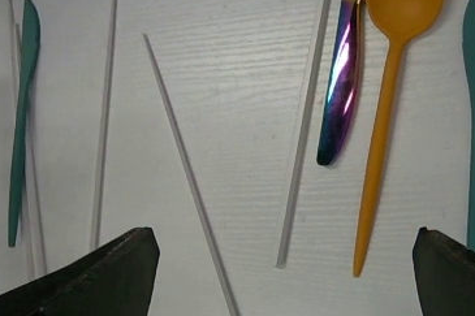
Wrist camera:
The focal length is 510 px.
**Question:** Report the distance the orange spoon seen at (x=391, y=78) lies ahead of the fingertips along the gripper's heading. Answer in inches. Format: JSON
**Answer:** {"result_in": 5.3}

**Question:** In which lateral direction, left or right, does the orange spoon seen at (x=391, y=78) sit relative to the gripper? Format: JSON
**Answer:** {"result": "right"}

**Question:** Do you need to move left to be aligned with the purple knife seen at (x=354, y=14)? Format: JSON
**Answer:** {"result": false}

**Question:** Along the approach axis only, how far from the fingertips to the purple knife seen at (x=354, y=14)? Answer in inches. Format: JSON
**Answer:** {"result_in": 6.7}

